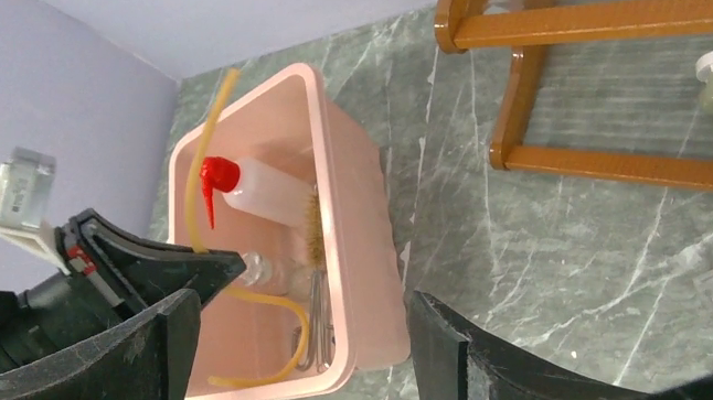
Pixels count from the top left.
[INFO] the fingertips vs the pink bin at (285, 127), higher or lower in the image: Lower.
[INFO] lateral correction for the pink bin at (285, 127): Left.
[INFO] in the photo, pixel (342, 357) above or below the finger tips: Below.
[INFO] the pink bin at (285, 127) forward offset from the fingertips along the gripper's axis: 341 millimetres.
